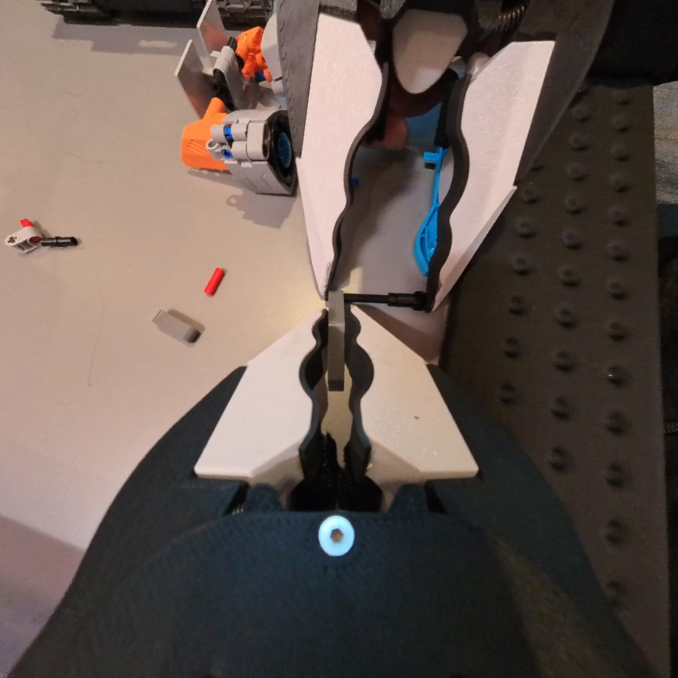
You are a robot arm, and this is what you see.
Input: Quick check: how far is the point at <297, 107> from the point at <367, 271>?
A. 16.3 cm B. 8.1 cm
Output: B
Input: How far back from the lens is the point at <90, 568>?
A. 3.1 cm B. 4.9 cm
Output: B
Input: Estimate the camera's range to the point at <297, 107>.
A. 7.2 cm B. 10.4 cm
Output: B
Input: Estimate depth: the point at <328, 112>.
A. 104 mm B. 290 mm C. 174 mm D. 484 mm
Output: A
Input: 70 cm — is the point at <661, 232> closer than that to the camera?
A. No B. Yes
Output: B
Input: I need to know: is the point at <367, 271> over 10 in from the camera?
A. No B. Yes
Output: A
